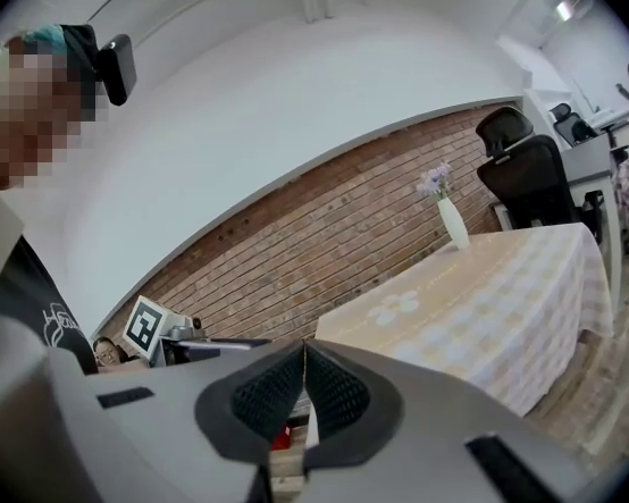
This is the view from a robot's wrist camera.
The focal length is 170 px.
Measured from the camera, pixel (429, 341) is 29 cm away.
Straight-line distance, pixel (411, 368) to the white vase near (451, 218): 75 cm.
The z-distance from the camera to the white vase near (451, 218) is 59 cm.
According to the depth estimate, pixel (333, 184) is 93 cm from the camera.
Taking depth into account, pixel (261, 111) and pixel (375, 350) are 122 cm apart.
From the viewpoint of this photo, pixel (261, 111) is 82 cm away.
